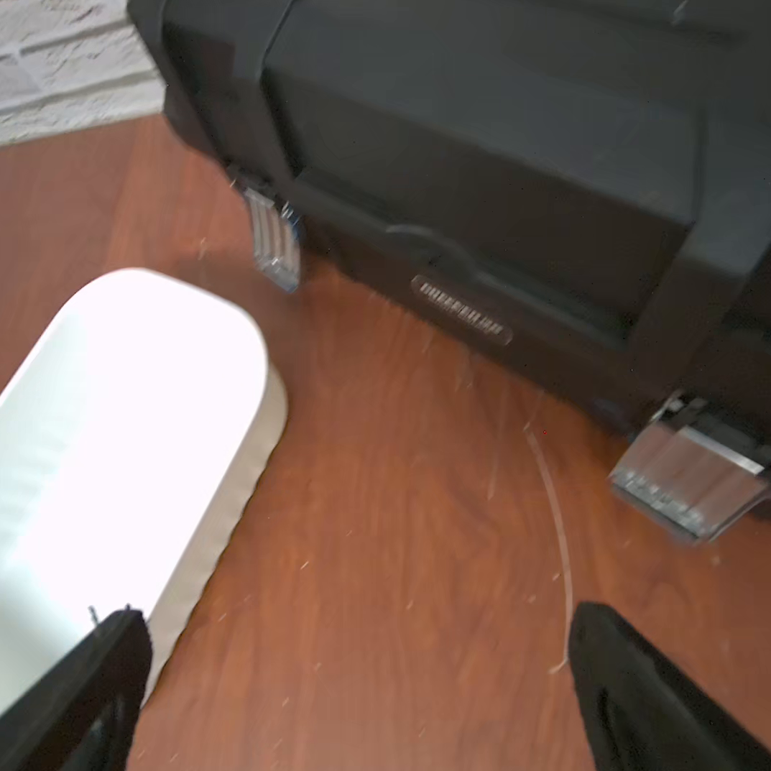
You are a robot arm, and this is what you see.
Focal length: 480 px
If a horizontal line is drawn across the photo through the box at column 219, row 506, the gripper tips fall below it.
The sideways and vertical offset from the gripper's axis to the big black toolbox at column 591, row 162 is 6.0 cm right and 7.5 cm up.
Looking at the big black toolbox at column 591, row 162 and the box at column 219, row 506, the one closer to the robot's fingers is the big black toolbox.
